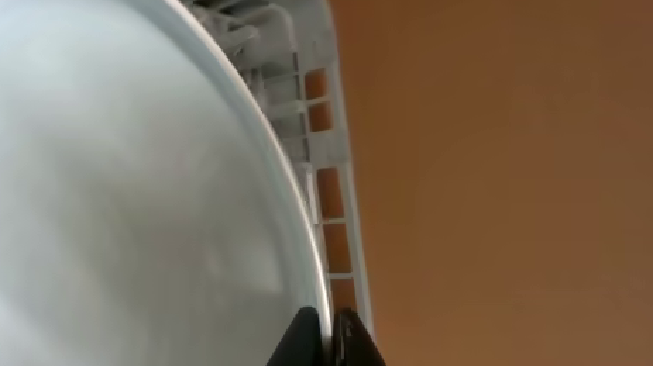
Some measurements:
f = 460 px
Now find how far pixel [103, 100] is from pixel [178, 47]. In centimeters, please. Looks like 3 centimeters.
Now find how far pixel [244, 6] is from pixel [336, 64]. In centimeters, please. Looks like 10 centimeters.
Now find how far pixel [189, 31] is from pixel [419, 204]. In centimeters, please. Looks like 46 centimeters.
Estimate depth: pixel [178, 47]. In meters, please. 0.10 meters from the camera.
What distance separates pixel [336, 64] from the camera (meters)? I'd estimate 0.42 meters.
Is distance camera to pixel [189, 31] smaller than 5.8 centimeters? no
